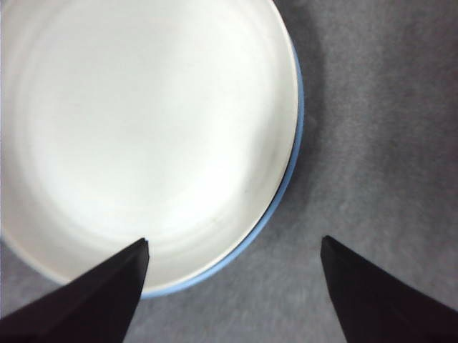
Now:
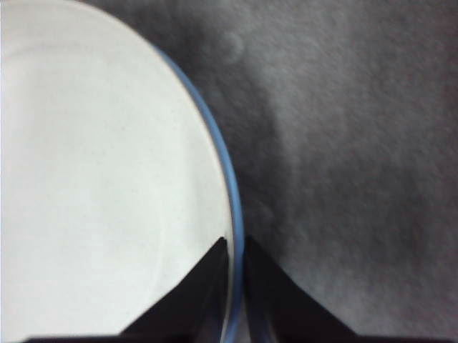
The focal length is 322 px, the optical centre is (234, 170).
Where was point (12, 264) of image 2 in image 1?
[88, 153]
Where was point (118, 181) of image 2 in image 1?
[193, 90]
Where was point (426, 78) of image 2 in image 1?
[447, 32]
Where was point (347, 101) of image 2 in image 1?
[387, 42]
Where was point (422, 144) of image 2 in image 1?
[438, 79]
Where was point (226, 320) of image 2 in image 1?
on the gripper
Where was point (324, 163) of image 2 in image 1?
[364, 88]
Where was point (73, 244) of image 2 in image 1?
[148, 138]
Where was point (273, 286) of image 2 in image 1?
on the gripper
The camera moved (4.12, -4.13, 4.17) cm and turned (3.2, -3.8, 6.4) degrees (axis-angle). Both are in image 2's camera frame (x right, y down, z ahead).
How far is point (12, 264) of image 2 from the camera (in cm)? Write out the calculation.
In image 1: (88, 153)
Lens distortion: small
Without the rotation = (88, 153) rotated by (-3.2, 3.8, -6.4) degrees = (113, 186)
Disparity in x = 113 - 12 = 101 px
Pixels from centre = 113 - 234 = -121 px
Depth = (focal length * move right - pixels from centre * move ahead) / disparity = (322 * 4.12 - (-121) * 4.17) / 101 = (1326.64 - (-504.57)) / 101 = 1831.21 / 101 = 18.1 cm
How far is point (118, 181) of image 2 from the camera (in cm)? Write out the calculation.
In image 1: (193, 90)
Lens distortion: small
Without the rotation = (193, 90) rotated by (-3.2, 3.8, -6.4) degrees = (207, 113)
Disparity in x = 207 - 118 = 89 px
Pixels from centre = 207 - 234 = -27 px
Depth = (focal length * move right - pixels from centre * move ahead) / disparity = (322 * 4.12 - (-27) * 4.17) / 89 = (1326.64 - (-112.59)) / 89 = 1439.23 / 89 = 16.2 cm
